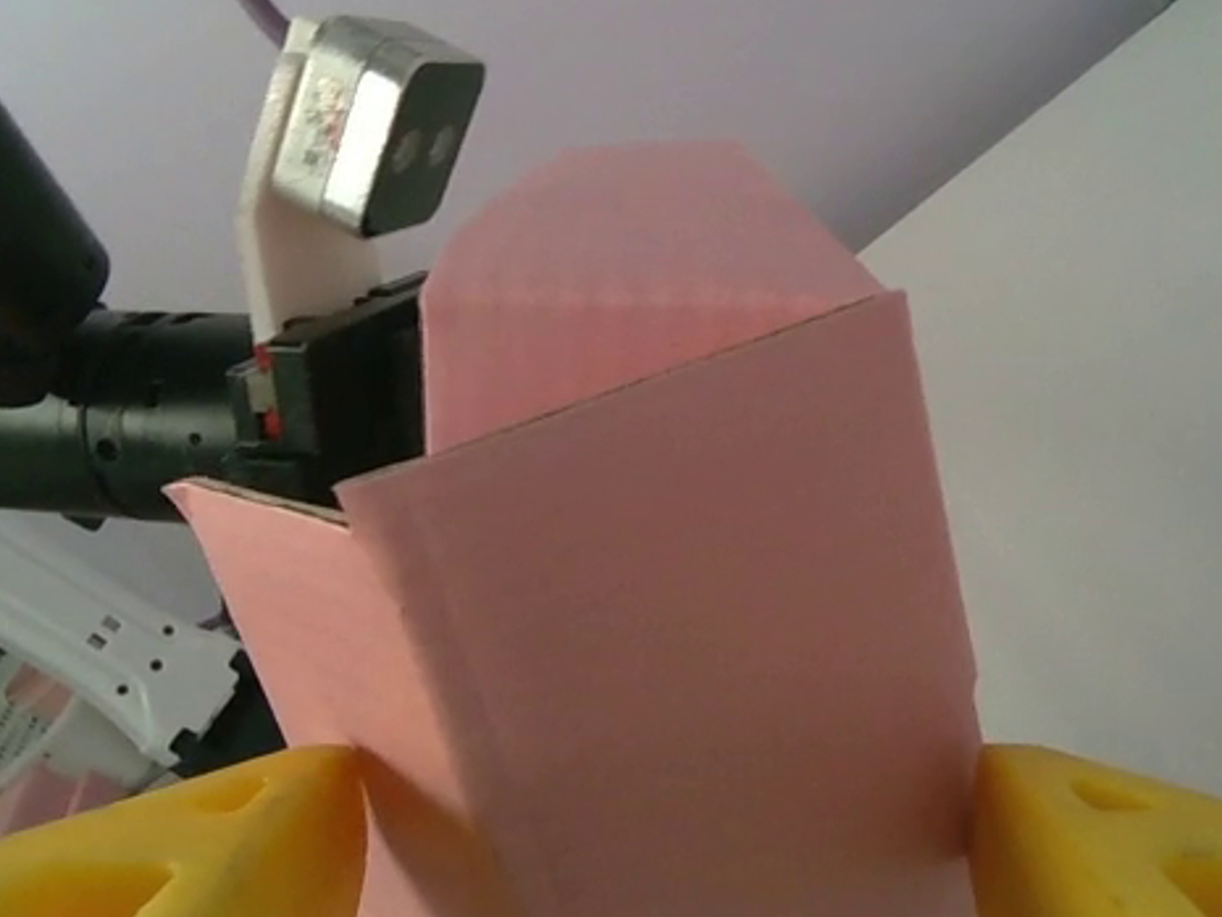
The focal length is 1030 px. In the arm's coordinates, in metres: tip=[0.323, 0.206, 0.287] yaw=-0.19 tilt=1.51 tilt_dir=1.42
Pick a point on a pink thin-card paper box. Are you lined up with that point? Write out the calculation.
Pink thin-card paper box: pixel (639, 642)
Where the gripper would land if it went straight down: (675, 787)
Gap right in the image ~ 0.011 m, after correcting for the viewing angle (in raw pixels, the point is left of the landing spot)
Gap up in the image ~ -0.002 m
Image right, in the arm's axes = (cos(yaw), sin(yaw)) = (cos(-0.19), sin(-0.19)) = (0.982, -0.189)
Image up, in the arm's axes = (-sin(yaw), cos(yaw)) = (0.189, 0.982)
Move = gap right * image right + gap up * image up = 0.011 * (0.982, -0.189) + (-0.002) * (0.189, 0.982) = (0.010, -0.004) m
Goal = tip + move = (0.323, 0.206) + (0.010, -0.004) = (0.333, 0.202) m
Distance to move = sqrt(0.010**2 + (-0.004)**2) = 0.011 m
Lined up (within 0.02 m)? 0.011 < 0.02, so yes
